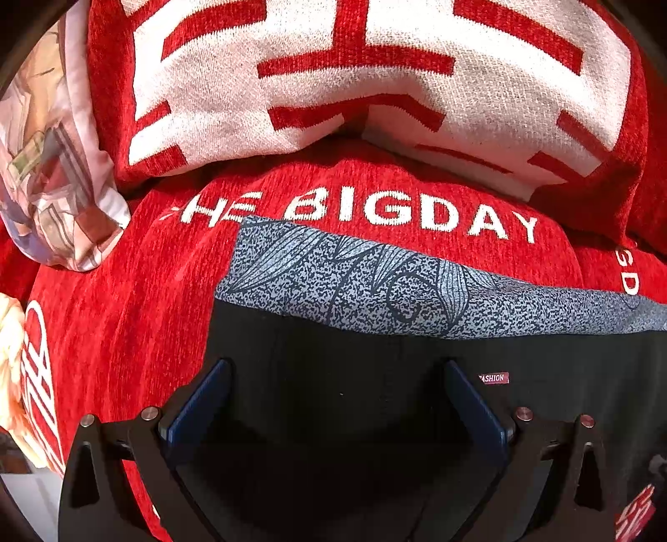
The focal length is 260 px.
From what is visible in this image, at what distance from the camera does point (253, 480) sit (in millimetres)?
93

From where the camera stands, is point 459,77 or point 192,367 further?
point 192,367

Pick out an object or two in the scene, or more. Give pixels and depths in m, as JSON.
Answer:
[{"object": "speckled grey waistband", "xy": [375, 288], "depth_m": 0.118}]

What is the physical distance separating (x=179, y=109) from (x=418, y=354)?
198 millimetres

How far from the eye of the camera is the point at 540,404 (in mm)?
99

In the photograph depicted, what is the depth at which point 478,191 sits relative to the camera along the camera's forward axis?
0.159 metres

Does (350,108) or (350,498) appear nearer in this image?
(350,498)

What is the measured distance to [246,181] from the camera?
0.169 m

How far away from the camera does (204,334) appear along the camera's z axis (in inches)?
5.25

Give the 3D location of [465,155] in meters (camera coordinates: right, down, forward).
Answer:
(0.084, -0.082, 0.138)

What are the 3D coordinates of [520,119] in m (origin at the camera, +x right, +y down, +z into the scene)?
(0.094, -0.083, 0.085)

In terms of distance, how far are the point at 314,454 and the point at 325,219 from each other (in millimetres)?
132

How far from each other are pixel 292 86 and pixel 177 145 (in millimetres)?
85

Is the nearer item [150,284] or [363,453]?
[363,453]

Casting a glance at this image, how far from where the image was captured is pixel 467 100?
0.090 metres

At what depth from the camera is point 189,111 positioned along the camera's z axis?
0.372 feet

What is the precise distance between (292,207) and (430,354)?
0.119m

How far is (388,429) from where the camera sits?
0.107m
